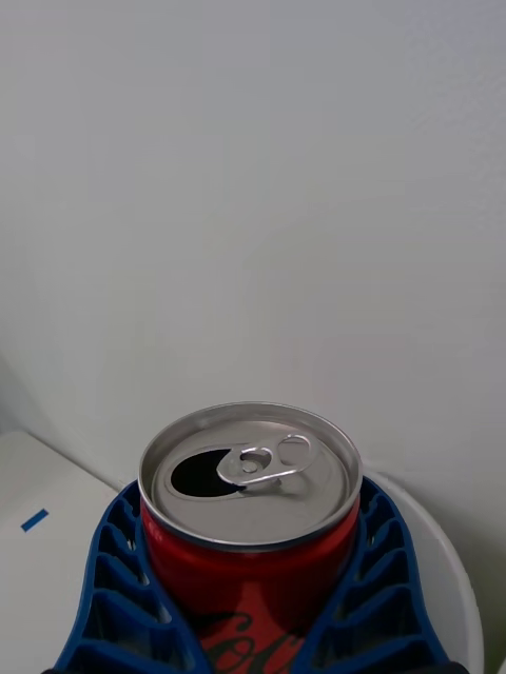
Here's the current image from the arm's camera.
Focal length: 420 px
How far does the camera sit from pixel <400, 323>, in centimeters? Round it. Around 23cm.
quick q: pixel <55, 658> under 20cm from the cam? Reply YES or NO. NO.
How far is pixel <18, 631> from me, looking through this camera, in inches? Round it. Around 18in.
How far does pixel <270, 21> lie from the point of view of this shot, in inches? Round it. Around 8in.
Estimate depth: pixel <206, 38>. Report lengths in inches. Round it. Around 9in.
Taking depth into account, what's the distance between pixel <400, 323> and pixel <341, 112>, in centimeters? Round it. Around 12cm.
